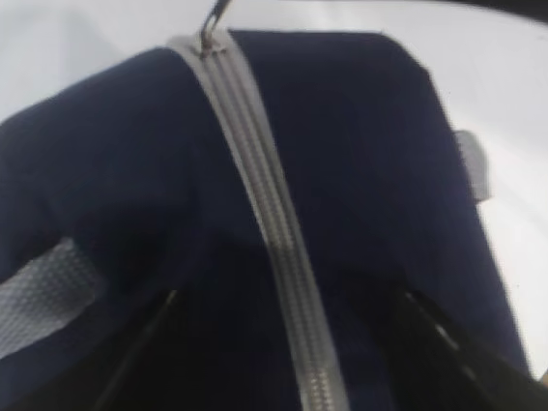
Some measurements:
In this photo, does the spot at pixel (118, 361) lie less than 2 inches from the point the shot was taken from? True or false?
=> False
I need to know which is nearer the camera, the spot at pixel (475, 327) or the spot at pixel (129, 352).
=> spot at pixel (129, 352)
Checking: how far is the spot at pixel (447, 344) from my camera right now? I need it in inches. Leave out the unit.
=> 3.5
